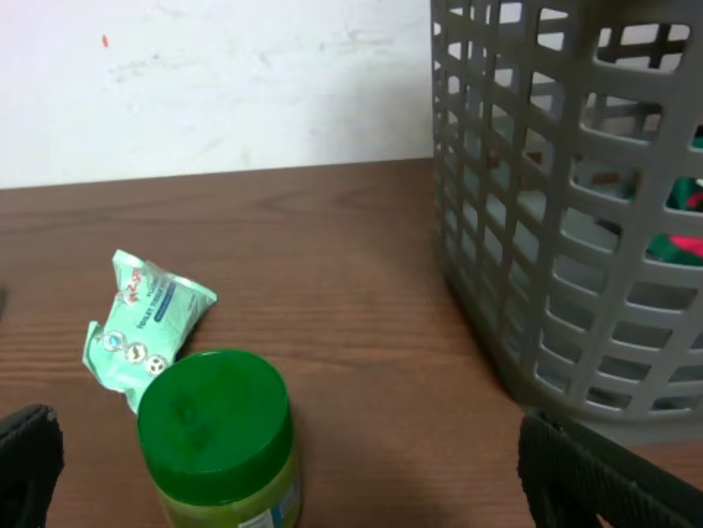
Hey, can you tell me whether the gripper is to the left of the mint-green sachet?
a: Yes b: No
b
Which way in the image, up or down, should the robot move the mint-green sachet to put it at the green-lidded jar?
a: up b: down
b
If the goal is alignment with the green-lidded jar, is the correct sideways move for the gripper right or left?
a: right b: left
b
Is the green-lidded jar closer to the camera than the mint-green sachet? Select closer if so, farther if not.
a: farther b: closer
b
